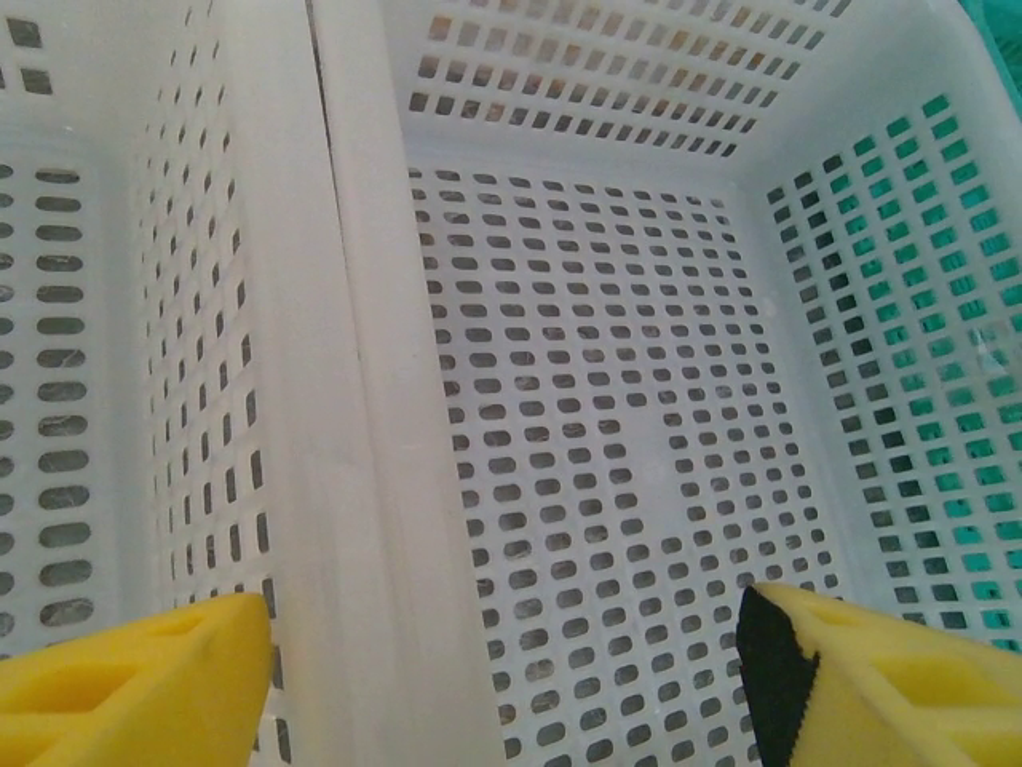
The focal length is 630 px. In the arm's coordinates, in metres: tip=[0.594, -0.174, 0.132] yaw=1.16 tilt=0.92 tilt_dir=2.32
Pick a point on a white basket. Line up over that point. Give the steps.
White basket: pixel (705, 235)
Going straight down, the gripper lands at: (503, 617)
Offset right in the picture ≈ 0.151 m
Offset up in the picture ≈ 0.171 m
Picture right, in the arm's axes = (cos(yaw), sin(yaw)) = (cos(1.16), sin(1.16)) = (0.399, 0.917)
Picture up, in the arm's axes = (-sin(yaw), cos(yaw)) = (-0.917, 0.399)
Move = offset right × picture right + offset up × picture up = 0.151 × (0.399, 0.917) + 0.171 × (-0.917, 0.399) = (-0.097, 0.207) m
Goal = tip + move = (0.594, -0.174) + (-0.097, 0.207) = (0.497, 0.033) m
Distance to move = √((-0.097)² + 0.207²) = 0.229 m
Lined up already (within 0.02 m)? 0.229 ≥ 0.02, so no
